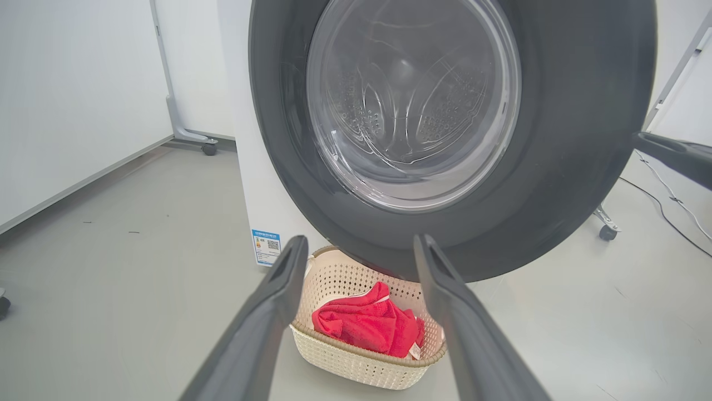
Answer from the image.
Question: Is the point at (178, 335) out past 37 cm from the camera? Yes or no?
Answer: Yes.

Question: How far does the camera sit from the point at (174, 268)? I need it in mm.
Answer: About 561 mm.

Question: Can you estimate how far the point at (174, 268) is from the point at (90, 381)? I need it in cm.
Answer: It's about 22.8 cm.

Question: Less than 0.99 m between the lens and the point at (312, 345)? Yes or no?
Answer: Yes.

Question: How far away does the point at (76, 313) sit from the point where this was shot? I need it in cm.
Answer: Roughly 43.3 cm.

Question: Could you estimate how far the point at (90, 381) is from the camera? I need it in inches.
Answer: Roughly 14.7 in from the viewpoint.

